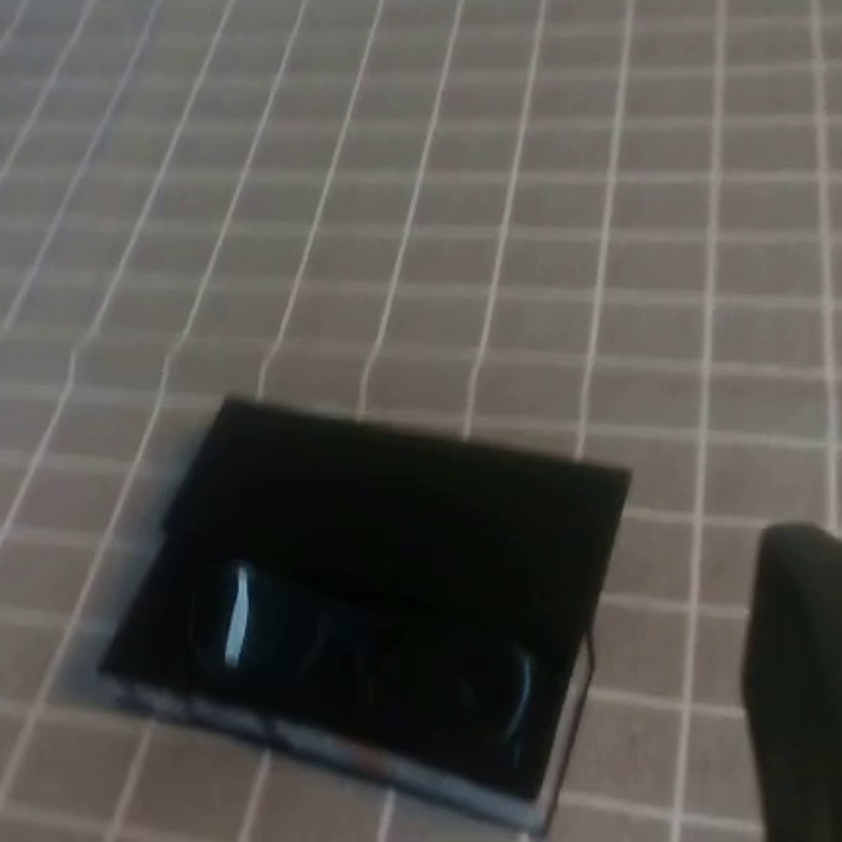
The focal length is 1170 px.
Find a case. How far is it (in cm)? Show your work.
Location: (410, 500)
Opposite edges: (303, 758), (404, 427)
Span in the image = √((404 - 303)² + (758 - 427)²) = 346 px
Physical span ≈ 12.8 cm
Distance = focal length × physical span / span in the image = 1170 × 12.8 / 346 = 43.3 cm
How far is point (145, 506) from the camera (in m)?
0.504
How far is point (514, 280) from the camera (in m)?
0.544
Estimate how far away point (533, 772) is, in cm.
37.3
